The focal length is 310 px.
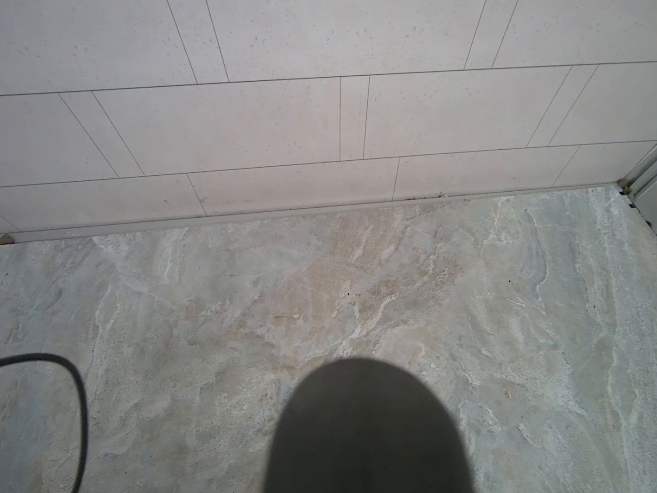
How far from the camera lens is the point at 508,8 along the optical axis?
0.346m

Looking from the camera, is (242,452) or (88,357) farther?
(88,357)

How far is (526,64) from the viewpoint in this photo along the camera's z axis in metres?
0.394

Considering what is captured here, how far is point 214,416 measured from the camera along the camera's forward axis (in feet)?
1.205

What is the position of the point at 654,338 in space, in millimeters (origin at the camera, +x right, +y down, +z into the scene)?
(452, 119, 393)

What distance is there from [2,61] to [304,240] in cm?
38.2

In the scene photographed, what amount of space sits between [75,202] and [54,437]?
31.9cm

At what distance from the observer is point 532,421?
1.139 feet

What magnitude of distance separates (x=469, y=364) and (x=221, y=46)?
46.6cm

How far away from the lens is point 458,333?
1.340ft

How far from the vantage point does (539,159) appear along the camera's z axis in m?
0.520

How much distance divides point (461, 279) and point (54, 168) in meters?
0.608

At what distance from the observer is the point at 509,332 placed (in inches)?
16.01

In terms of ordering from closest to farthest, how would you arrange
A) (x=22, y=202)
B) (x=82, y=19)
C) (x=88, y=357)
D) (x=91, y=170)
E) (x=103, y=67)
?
(x=82, y=19) < (x=103, y=67) < (x=88, y=357) < (x=91, y=170) < (x=22, y=202)

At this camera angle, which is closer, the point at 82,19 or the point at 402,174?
the point at 82,19

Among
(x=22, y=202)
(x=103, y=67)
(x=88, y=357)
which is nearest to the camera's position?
(x=103, y=67)

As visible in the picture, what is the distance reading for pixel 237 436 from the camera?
1.164ft

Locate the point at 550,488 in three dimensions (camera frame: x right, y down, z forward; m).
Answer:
(0.246, 0.249, 0.312)

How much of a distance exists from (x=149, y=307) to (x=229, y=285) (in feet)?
0.366

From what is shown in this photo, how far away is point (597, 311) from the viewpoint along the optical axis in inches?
16.44

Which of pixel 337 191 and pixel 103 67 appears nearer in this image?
pixel 103 67

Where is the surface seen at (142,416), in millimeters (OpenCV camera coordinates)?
(-221, 190, 371)

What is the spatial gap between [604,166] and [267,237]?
0.620 m
